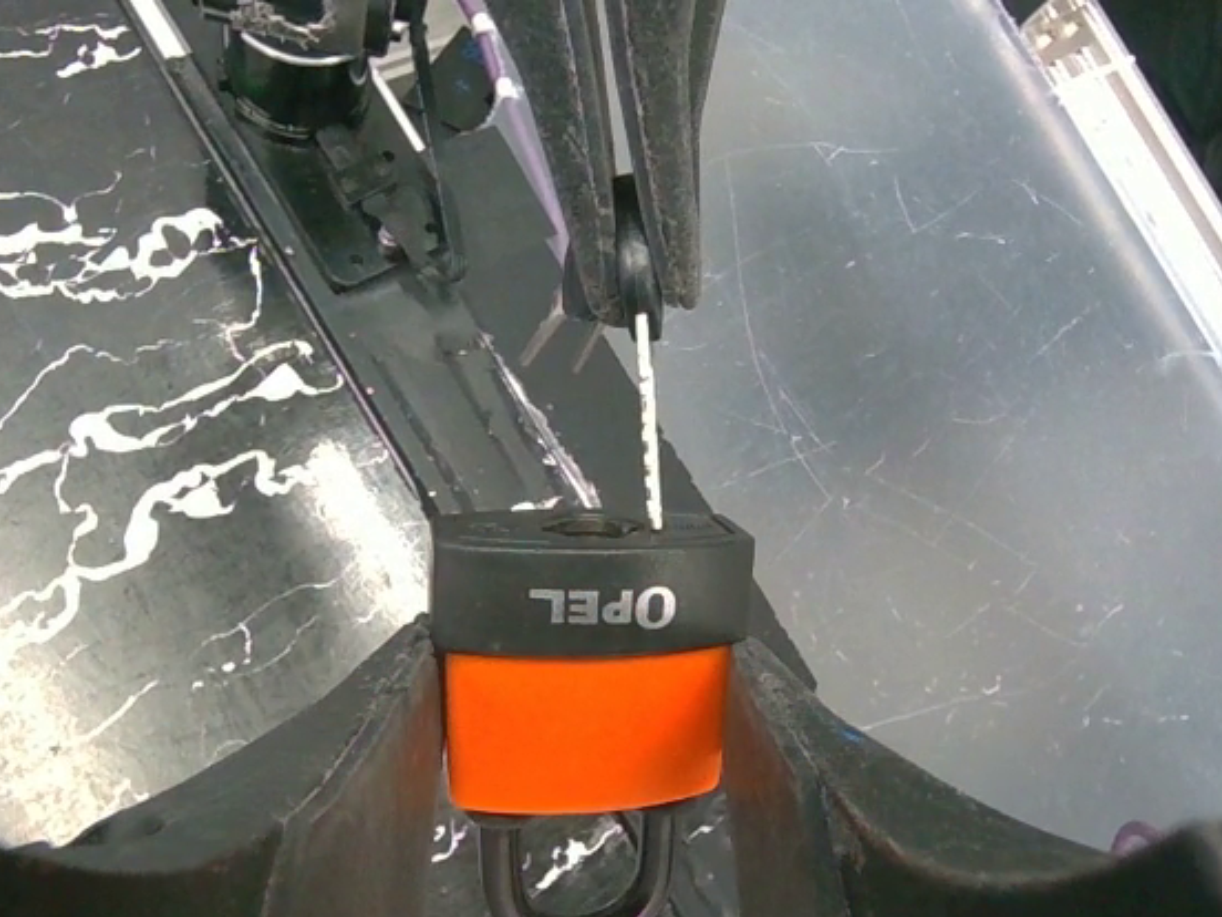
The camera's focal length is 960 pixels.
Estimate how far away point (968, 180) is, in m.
0.581
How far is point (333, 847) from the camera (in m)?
0.082
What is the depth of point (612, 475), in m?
0.461
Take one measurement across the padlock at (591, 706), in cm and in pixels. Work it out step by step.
True span ~ 4.4 cm
Endpoints: (591, 512), (591, 811)
Span in pixels = 811 - 512 = 299 px
